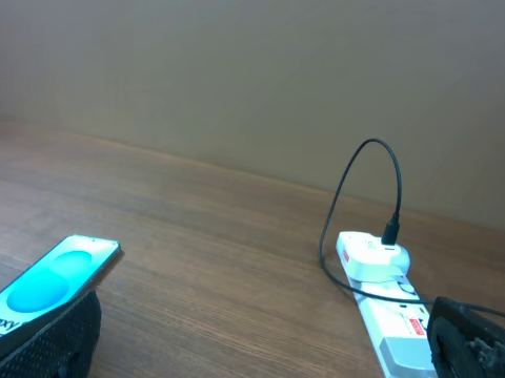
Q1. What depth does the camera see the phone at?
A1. 0.34 m or so.

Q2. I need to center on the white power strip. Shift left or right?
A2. Hmm, right.

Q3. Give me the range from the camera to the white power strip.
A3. The camera is 0.35 m from the white power strip.

